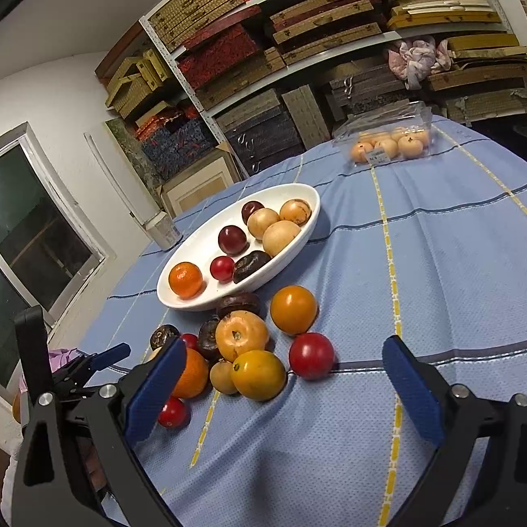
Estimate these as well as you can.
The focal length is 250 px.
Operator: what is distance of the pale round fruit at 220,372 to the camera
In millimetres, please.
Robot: 181 mm
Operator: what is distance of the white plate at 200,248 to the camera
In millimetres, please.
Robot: 412 mm
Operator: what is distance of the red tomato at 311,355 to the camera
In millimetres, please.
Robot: 154 mm
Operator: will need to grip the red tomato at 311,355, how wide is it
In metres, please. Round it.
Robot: 0.03 m
